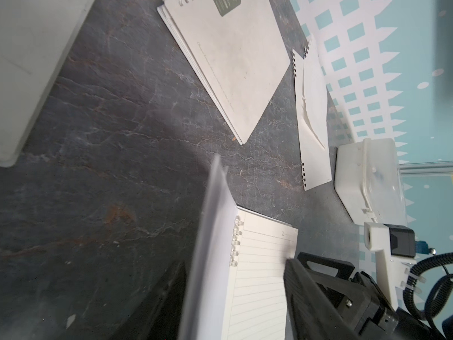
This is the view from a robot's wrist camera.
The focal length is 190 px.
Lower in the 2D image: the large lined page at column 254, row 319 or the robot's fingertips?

The large lined page at column 254, row 319

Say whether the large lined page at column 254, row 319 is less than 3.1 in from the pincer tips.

No

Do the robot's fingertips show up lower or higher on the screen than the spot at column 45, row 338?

Higher

